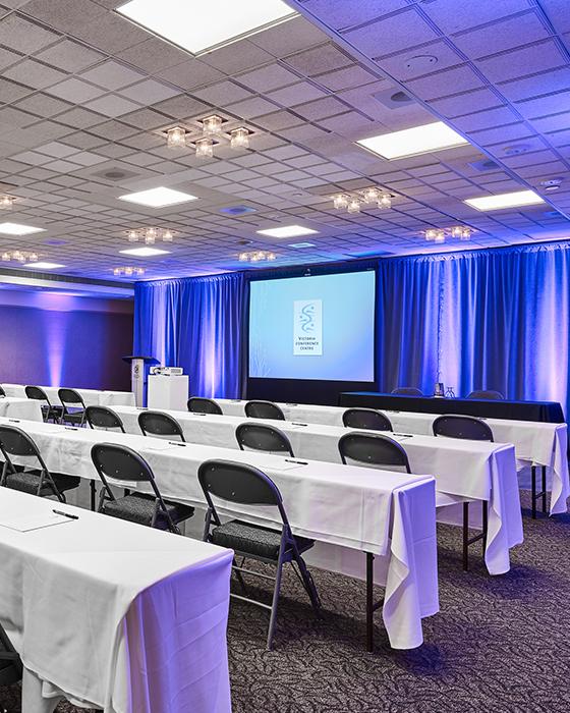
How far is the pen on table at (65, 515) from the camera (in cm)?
243.4
